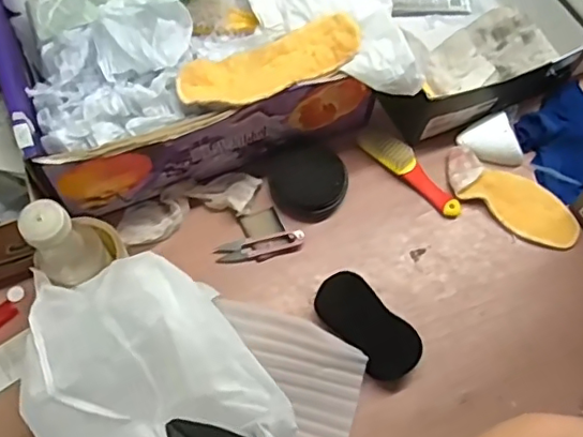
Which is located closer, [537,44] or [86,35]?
[86,35]

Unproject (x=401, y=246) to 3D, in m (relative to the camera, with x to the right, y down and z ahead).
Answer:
(0.130, 0.034, 0.730)

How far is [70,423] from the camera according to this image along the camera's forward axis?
50.0cm

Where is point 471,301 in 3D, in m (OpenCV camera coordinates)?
(0.206, 0.095, 0.706)

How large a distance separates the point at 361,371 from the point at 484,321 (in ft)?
0.546

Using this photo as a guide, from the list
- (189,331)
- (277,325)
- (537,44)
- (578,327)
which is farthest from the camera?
(537,44)

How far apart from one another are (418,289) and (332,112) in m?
0.229

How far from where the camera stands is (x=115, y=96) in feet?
2.008

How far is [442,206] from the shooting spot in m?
0.750

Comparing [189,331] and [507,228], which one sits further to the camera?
[507,228]

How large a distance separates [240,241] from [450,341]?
10.32 inches

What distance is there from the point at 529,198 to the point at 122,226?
49.2 centimetres

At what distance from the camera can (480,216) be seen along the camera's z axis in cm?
74.9

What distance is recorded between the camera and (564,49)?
81.3 centimetres

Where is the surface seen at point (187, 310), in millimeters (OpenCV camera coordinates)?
(-83, 73, 489)

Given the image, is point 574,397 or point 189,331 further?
point 574,397

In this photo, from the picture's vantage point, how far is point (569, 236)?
740mm

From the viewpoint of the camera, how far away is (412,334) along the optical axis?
25.74 inches

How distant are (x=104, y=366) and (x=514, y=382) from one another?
0.430m

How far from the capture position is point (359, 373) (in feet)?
2.066

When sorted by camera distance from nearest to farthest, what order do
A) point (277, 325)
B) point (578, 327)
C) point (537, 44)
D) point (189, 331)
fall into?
1. point (189, 331)
2. point (277, 325)
3. point (578, 327)
4. point (537, 44)

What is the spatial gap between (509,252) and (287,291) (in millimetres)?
270

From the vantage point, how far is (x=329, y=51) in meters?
0.658
